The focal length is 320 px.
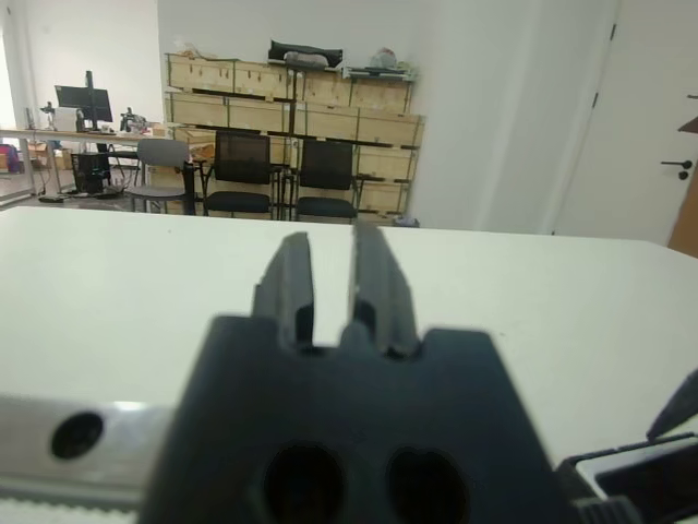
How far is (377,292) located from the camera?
8.0 centimetres

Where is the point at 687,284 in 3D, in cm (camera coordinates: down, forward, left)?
(3.4, 50.9, -58.7)

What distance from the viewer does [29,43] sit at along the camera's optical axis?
3.570 meters

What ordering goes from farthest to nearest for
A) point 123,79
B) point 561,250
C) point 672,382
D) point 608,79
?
point 123,79 → point 608,79 → point 561,250 → point 672,382

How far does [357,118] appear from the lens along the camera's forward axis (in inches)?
111.82

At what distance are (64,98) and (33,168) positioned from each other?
1.305 meters

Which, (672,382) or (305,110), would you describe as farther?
(305,110)

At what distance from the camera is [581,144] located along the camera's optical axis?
83.13 inches

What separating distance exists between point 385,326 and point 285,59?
3.140 meters

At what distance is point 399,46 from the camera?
112.06 inches

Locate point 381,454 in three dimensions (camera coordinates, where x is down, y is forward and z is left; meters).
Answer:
(0.026, 0.044, -0.007)

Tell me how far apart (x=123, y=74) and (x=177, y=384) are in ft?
15.375

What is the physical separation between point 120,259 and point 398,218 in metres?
2.849

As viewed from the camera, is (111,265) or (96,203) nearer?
(111,265)

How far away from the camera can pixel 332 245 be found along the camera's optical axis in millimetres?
565

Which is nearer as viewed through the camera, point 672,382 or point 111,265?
point 672,382

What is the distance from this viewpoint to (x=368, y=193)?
3042 millimetres

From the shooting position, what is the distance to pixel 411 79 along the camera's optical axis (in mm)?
2771

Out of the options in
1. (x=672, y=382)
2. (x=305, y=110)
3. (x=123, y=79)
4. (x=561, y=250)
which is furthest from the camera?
(x=123, y=79)

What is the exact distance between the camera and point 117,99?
373.0 cm

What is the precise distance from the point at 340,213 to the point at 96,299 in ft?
7.141

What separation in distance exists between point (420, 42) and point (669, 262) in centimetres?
281.7

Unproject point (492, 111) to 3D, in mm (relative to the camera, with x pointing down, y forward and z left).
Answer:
(-1105, 2340, -1183)
